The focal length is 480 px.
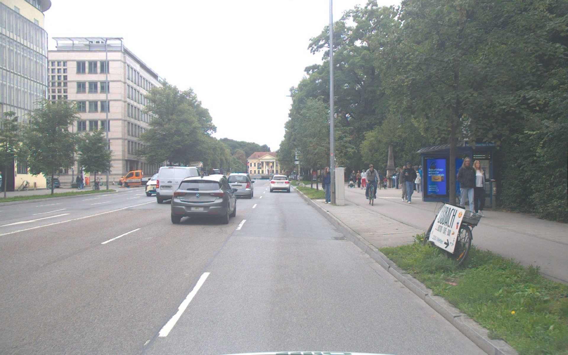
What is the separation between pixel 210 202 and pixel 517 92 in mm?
9290

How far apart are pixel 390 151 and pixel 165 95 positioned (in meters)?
44.9

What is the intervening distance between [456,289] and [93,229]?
10002mm

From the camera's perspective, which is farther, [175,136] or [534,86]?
[175,136]

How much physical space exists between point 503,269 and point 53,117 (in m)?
35.7

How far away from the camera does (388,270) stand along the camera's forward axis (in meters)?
7.97

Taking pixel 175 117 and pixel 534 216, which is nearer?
pixel 534 216

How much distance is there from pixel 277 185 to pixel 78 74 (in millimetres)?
53002

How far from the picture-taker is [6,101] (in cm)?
4490

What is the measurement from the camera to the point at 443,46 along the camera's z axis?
27.4 ft

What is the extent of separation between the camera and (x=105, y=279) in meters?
6.84

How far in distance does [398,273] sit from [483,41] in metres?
4.05

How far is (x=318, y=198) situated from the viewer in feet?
85.2

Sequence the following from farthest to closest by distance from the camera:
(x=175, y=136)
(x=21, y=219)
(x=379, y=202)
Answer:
(x=175, y=136)
(x=379, y=202)
(x=21, y=219)

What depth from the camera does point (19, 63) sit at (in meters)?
47.3

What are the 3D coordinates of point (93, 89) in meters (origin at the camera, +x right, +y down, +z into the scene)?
(-32.21, -13.37, 78.61)

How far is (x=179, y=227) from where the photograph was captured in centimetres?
1340

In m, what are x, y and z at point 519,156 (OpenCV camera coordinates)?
(8.26, -0.62, 17.05)

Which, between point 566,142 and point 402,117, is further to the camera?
point 566,142

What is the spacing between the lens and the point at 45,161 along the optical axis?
34.4 meters

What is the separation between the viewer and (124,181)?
66.5 meters

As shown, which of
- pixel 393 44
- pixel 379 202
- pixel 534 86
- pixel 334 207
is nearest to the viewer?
pixel 534 86

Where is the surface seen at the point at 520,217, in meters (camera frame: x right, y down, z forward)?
(6.71, 1.20, 13.83)
